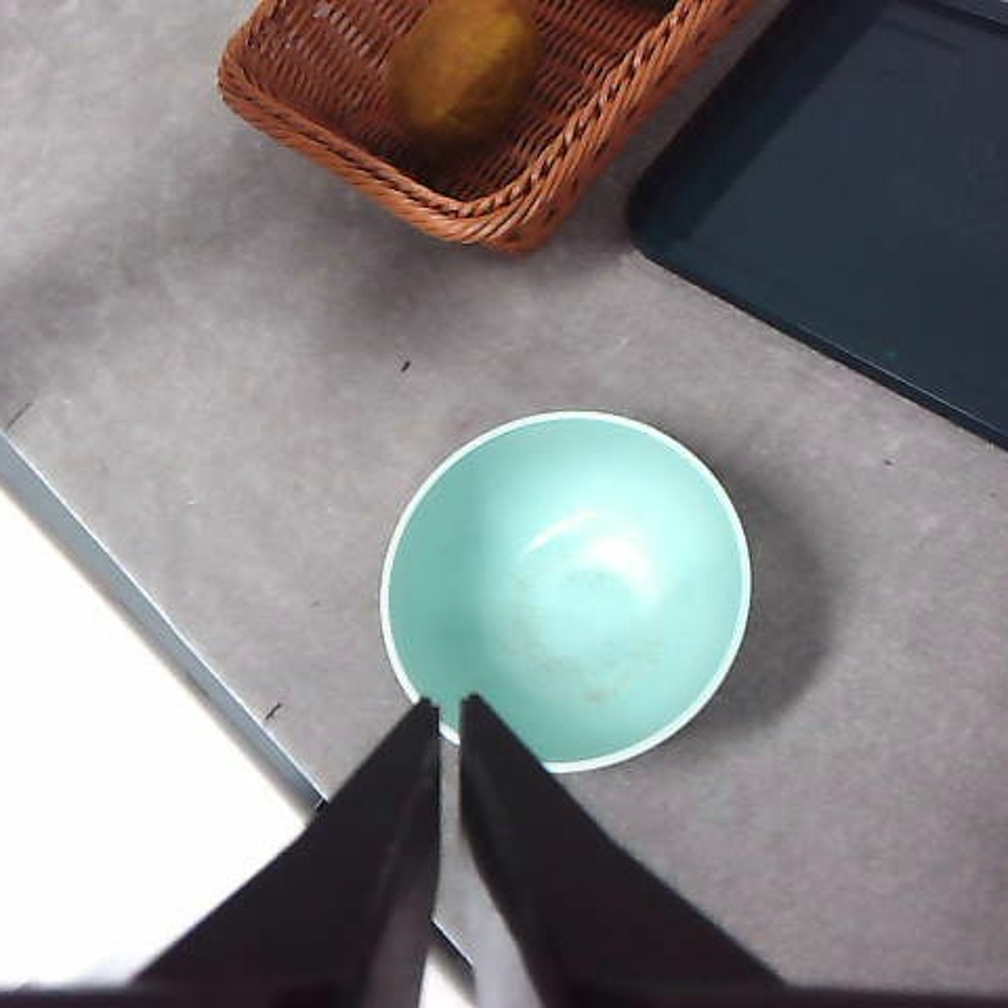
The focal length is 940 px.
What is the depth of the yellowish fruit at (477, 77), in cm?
40.8
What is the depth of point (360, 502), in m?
0.40
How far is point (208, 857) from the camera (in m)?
0.36
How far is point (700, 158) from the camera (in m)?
0.40
